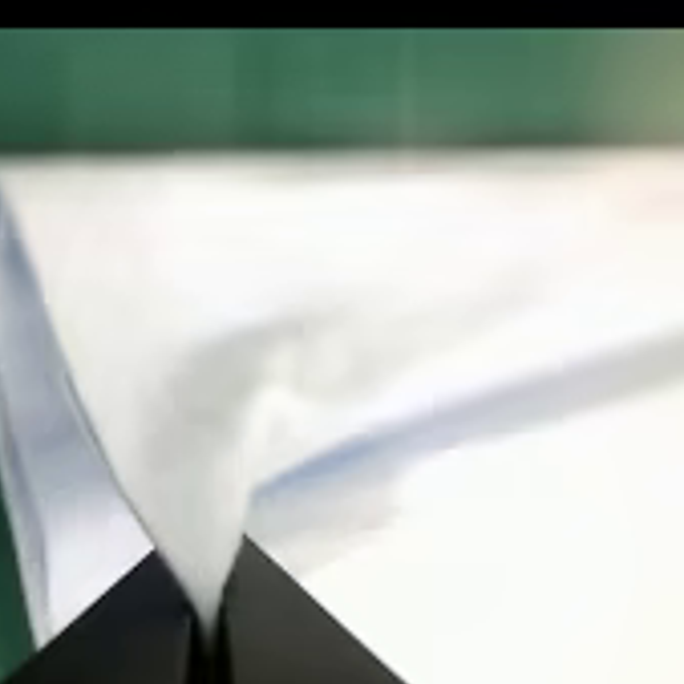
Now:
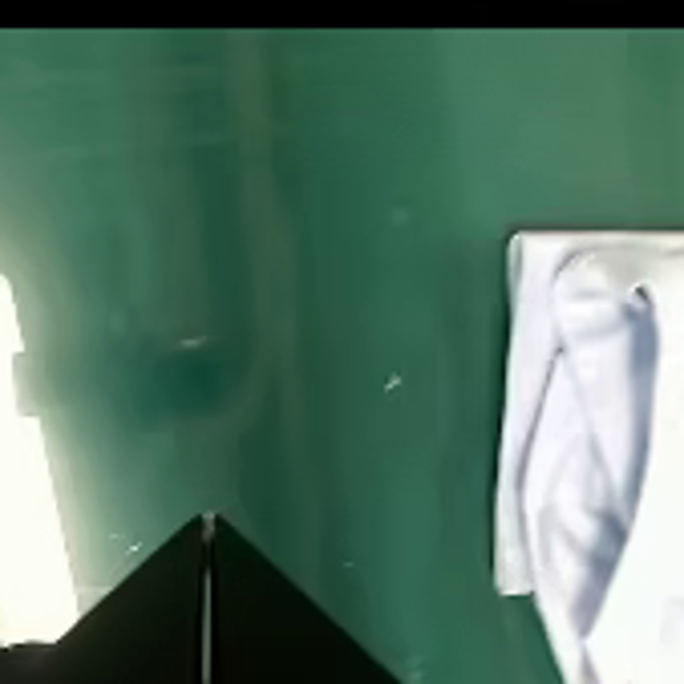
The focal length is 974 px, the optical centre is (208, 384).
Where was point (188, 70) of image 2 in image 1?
out of view
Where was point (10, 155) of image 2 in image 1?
out of view
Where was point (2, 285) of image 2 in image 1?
out of view
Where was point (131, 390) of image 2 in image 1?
out of view
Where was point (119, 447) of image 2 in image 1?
out of view
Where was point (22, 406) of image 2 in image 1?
out of view
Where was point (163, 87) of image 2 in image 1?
out of view
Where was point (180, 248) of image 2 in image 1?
out of view
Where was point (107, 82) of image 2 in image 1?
out of view
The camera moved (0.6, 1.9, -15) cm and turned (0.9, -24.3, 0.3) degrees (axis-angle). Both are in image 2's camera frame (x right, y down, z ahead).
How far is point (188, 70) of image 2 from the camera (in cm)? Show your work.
Same point in image 1: out of view, so can't triangulate
Depth by eye ≈ 34.3 cm
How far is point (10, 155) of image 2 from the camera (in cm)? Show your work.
Same point in image 1: out of view, so can't triangulate
Depth by eye ≈ 34.1 cm
